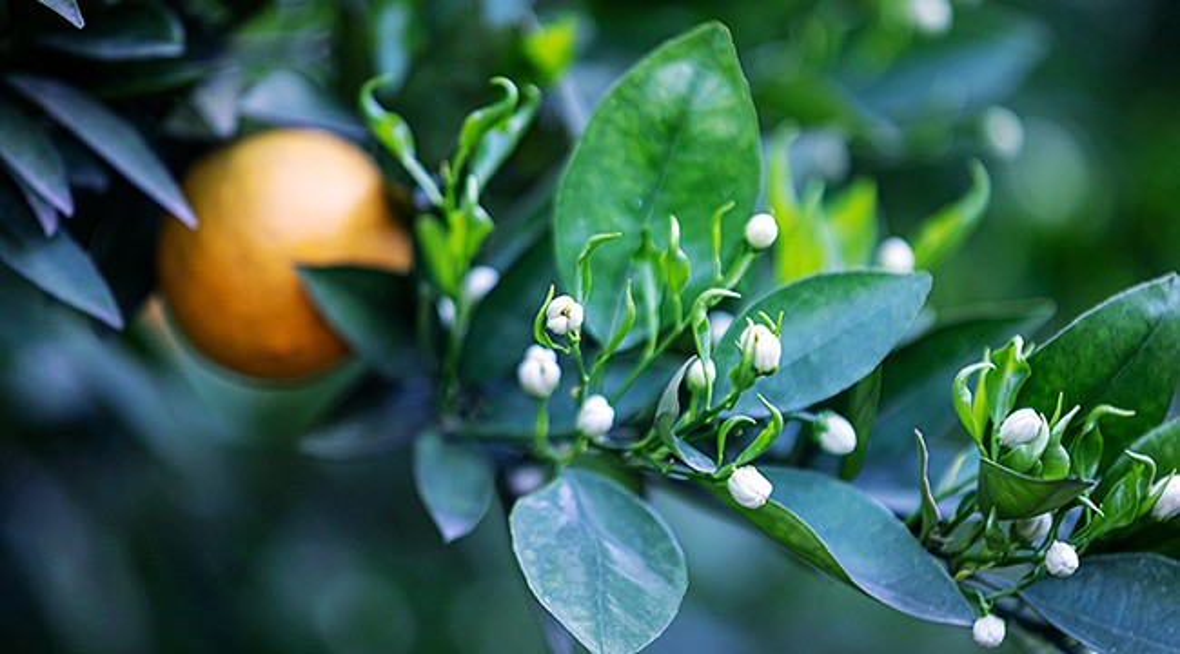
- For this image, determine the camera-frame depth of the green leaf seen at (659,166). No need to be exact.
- 34 cm
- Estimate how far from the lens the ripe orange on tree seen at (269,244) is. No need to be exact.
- 38 cm
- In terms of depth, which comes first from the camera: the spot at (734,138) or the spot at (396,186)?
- the spot at (734,138)
